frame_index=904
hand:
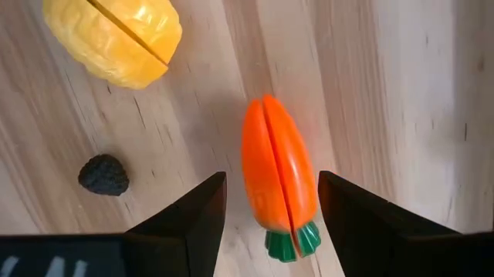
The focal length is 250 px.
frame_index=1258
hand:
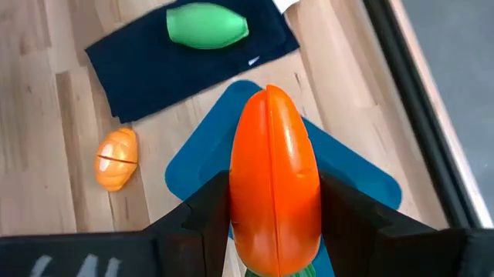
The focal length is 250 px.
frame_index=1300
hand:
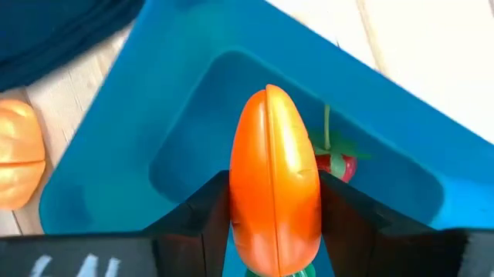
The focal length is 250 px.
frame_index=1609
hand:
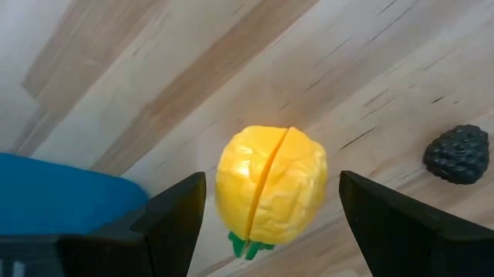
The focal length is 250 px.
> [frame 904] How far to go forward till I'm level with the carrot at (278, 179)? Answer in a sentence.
Counting only the direction the gripper points, the carrot at (278, 179) is ahead of the jaw tips by 1.2 cm.
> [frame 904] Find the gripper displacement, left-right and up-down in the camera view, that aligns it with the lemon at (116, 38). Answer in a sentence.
In the plane normal to the approach direction, the tool must move to align with the lemon at (116, 38) by 6.2 cm left and 5.8 cm up.
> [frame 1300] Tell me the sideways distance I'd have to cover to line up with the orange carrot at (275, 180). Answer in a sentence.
In the left-right direction, the orange carrot at (275, 180) is displaced from the claw by 0.3 cm left.
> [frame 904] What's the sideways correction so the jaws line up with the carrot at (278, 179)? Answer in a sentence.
Laterally, the carrot at (278, 179) lies away from the gripper tips by 0.3 cm right.
